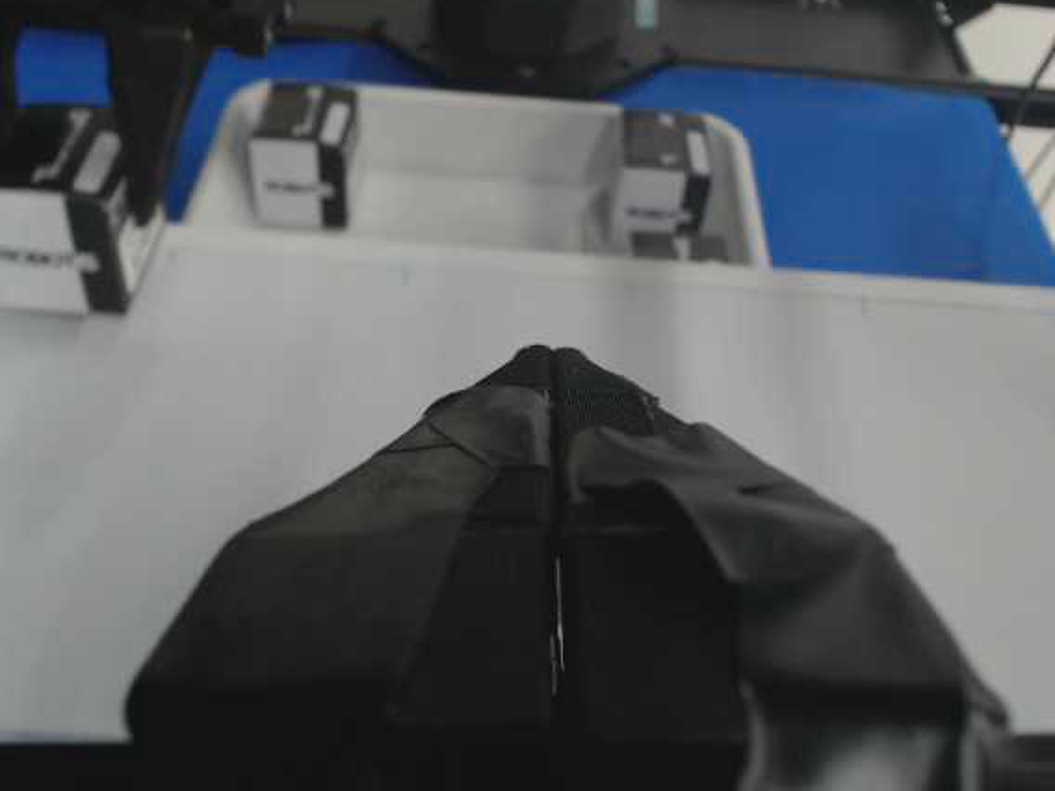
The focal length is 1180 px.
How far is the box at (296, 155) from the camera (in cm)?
58.4
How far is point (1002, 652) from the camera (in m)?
0.39
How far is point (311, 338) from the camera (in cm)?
46.5
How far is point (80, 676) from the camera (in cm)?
35.8
